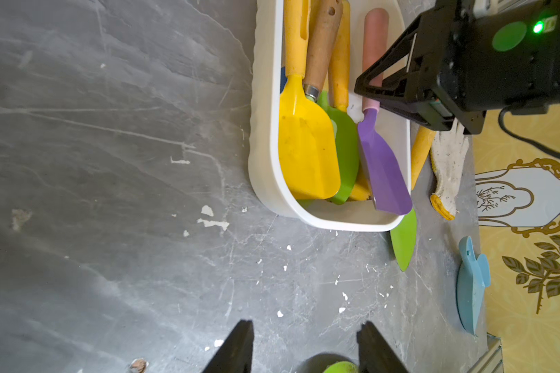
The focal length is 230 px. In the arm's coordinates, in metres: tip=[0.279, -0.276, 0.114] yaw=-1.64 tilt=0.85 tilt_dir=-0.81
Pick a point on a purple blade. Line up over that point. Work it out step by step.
Purple blade: pixel (391, 194)
Where the gripper would land: (216, 286)
Error right in the image ~ 0.140 m
Error up in the image ~ 0.071 m
Image right, in the arm's axes = (cos(yaw), sin(yaw)) = (cos(-1.64), sin(-1.64)) = (-0.069, -0.998)
Image up, in the arm's axes = (-sin(yaw), cos(yaw)) = (0.998, -0.069)
Move = error right * image right + error up * image up = 0.140 * (-0.069, -0.998) + 0.071 * (0.998, -0.069) = (0.061, -0.145) m
Goal = tip + move = (0.279, -0.276) + (0.061, -0.145) = (0.340, -0.421) m
Length of the move = sqrt(0.061**2 + (-0.145)**2) = 0.157 m
Lined up already (within 0.02 m)? 0.157 >= 0.02, so no
